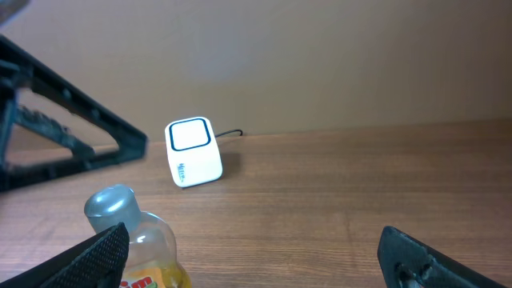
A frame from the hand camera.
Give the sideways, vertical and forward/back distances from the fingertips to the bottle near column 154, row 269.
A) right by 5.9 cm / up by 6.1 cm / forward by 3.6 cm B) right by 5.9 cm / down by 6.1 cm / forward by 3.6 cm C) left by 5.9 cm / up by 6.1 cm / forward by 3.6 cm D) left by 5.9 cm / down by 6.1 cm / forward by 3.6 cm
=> D
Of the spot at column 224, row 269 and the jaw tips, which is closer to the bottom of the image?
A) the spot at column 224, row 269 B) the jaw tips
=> A
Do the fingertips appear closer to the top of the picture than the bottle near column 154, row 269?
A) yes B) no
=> A
